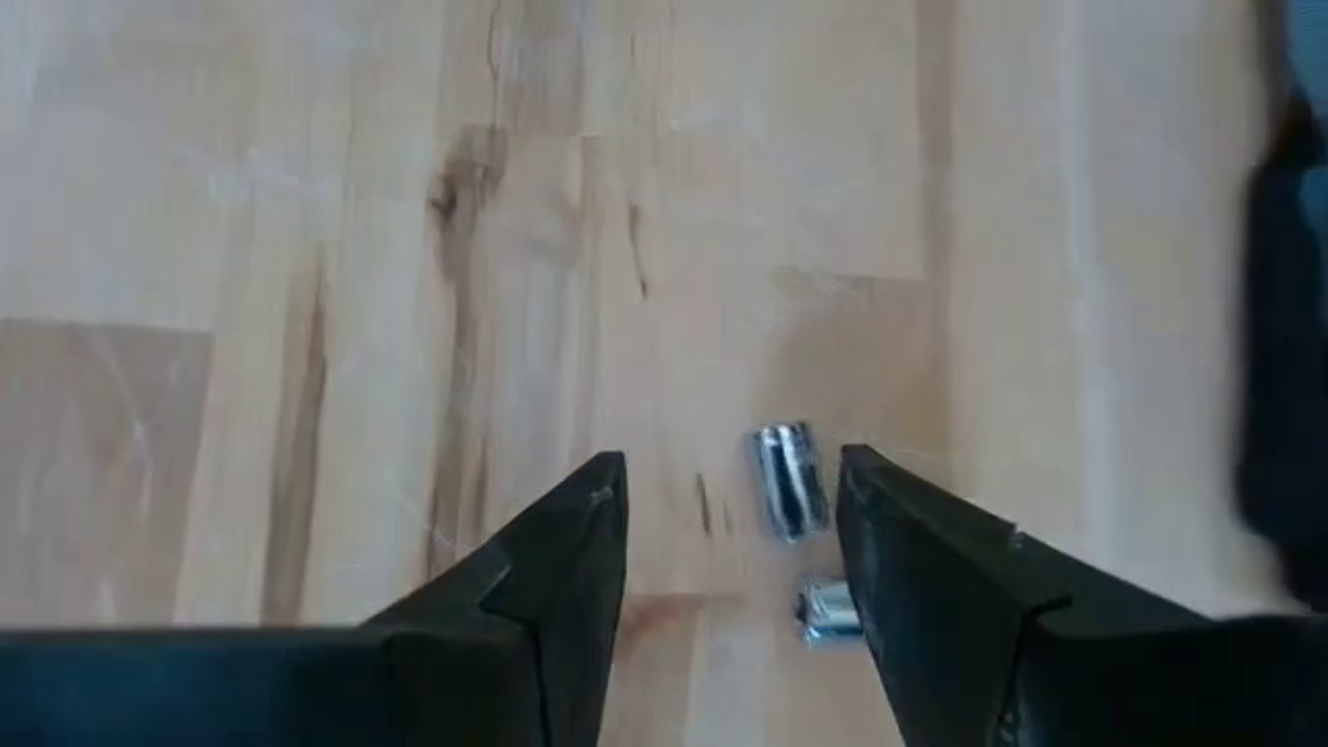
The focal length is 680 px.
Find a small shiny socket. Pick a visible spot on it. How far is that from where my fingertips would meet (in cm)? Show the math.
Where the fingertips would meet: at (726, 489), depth ≈ 10.9 cm
Small shiny socket: at (781, 443), depth ≈ 16.8 cm
Forward = object depth − fingertip depth = 16.8 − 10.9 = 5.9 cm
Right of the fingertips ≈ 1.9 cm
Down from the fingertips ≈ -0.1 cm
Total distance = √(forward² + right² + down²) = √(5.9² + 1.9² + (-0.1)²) = 6.2 cm
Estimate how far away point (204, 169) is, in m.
0.161
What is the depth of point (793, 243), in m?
0.181
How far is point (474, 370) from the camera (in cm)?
16.3
